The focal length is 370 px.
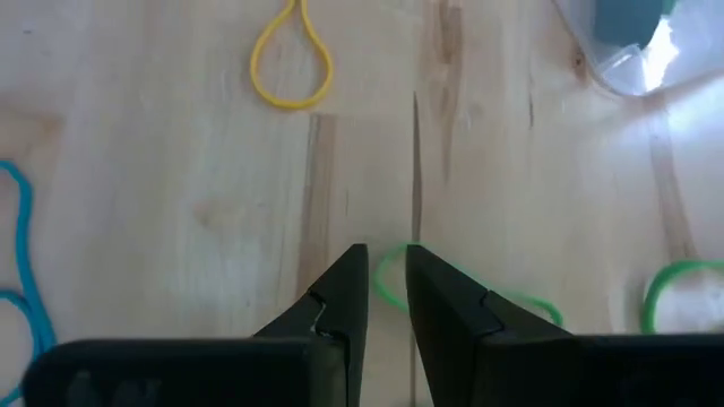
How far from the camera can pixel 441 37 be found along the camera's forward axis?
169mm

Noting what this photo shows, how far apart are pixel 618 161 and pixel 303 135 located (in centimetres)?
14.6

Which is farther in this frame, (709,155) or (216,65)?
(709,155)

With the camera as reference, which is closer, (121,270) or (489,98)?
(121,270)

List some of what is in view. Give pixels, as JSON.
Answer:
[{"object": "green rubber band", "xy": [386, 282]}]

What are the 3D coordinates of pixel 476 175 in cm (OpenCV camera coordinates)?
(5.0, -1.1, 15.7)

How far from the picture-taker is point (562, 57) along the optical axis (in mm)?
179

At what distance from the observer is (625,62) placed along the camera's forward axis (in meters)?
0.184

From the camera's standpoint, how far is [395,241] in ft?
0.473

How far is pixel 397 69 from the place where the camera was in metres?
0.161

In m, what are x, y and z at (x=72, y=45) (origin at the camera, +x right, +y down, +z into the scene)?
(-0.109, -0.059, 0.138)

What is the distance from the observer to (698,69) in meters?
0.193

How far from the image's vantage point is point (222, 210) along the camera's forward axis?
135 mm

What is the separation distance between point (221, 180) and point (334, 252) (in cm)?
5.0

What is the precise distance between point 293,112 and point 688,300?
19.1 cm

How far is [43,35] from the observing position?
13.7cm

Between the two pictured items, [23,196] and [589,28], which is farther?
[589,28]

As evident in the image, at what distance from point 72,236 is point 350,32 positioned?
13.2 centimetres
